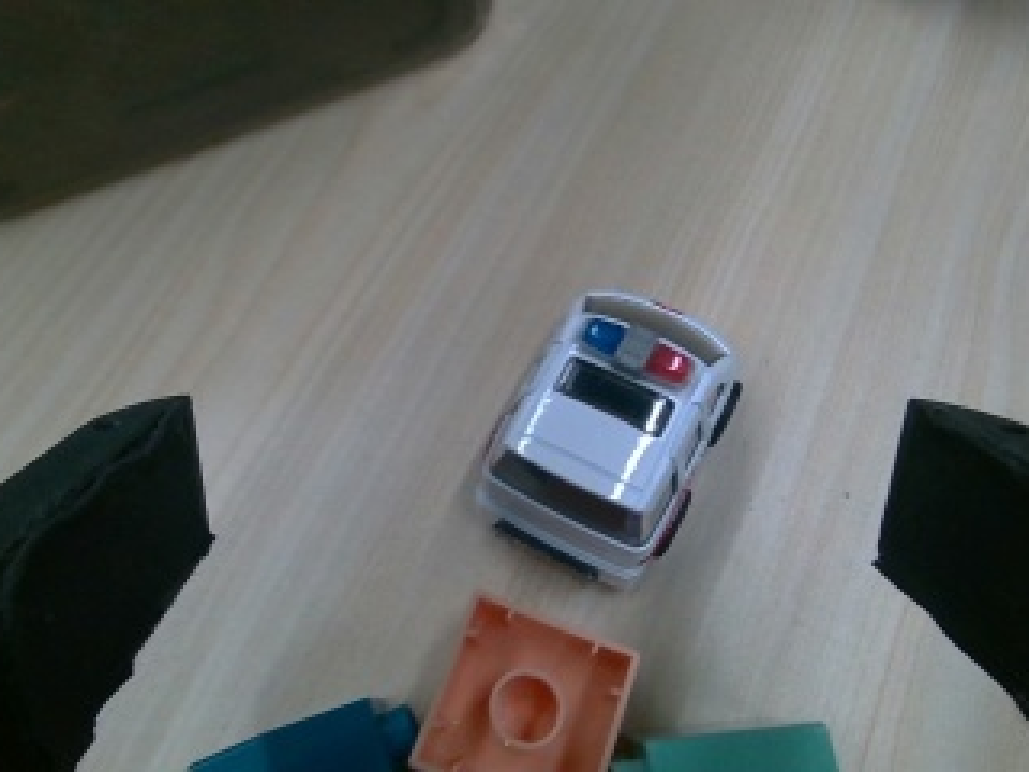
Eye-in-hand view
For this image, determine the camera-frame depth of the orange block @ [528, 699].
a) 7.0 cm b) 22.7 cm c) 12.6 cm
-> c
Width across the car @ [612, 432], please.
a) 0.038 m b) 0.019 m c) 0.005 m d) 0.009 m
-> a
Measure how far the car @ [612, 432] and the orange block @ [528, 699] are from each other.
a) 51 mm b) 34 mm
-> a
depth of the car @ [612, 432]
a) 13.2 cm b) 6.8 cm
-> a
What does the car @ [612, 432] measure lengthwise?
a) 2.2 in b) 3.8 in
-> a
